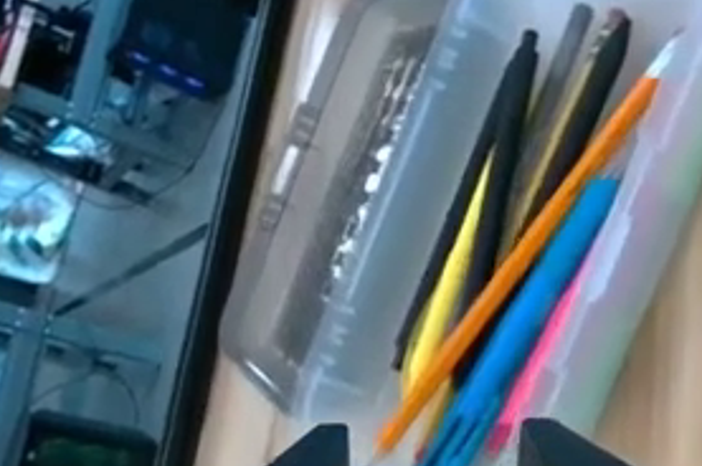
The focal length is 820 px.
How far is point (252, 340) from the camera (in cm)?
47.0
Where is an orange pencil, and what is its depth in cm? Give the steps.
Pixel: (606, 143)
Opposite edges: (375, 452), (670, 59)
Span in pixels = √((670 − 375)² + (452 − 59)²) = 491 px
Actual span ≈ 16.4 cm
Distance = focal length × actual span / span in pixels = 820 × 16.4 / 491 = 27.4 cm
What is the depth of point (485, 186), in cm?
32.2
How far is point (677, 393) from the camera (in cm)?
24.5
